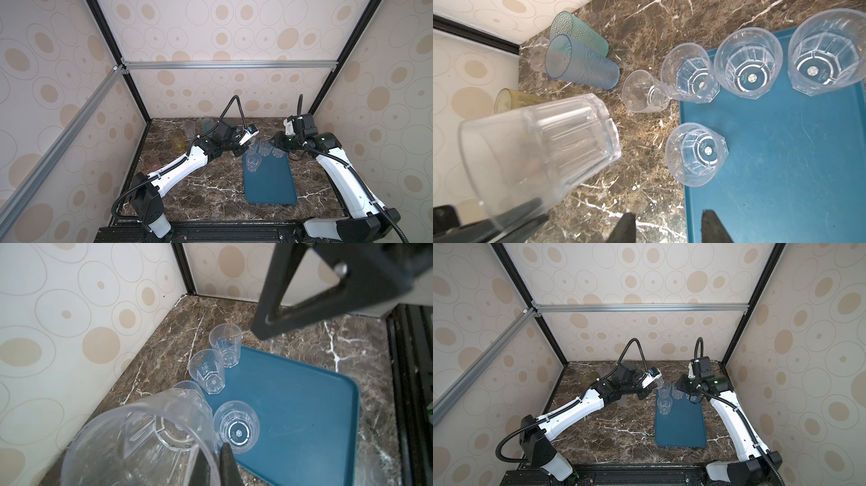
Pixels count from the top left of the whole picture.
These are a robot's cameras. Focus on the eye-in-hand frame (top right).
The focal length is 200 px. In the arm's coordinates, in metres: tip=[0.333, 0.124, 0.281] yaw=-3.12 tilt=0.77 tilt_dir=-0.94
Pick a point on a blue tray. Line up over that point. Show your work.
Blue tray: pixel (797, 178)
Where the gripper would land: (746, 165)
Gap right in the picture ≈ 0.071 m
Gap up in the picture ≈ -0.015 m
Picture right, in the arm's axes = (cos(yaw), sin(yaw)) = (cos(-3.12), sin(-3.12)) = (-1.000, -0.022)
Picture up, in the arm's axes = (-sin(yaw), cos(yaw)) = (0.022, -1.000)
Move = gap right · picture right + gap up · picture up = 0.071 · (-1.000, -0.022) + (-0.015) · (0.022, -1.000) = (-0.071, 0.013) m
Goal = tip + move = (0.333, 0.124) + (-0.071, 0.013) = (0.262, 0.137) m
Distance to move = √((-0.071)² + 0.013²) = 0.072 m
Lined up to begin with (within 0.02 m)? 0.072 ≥ 0.02, so no
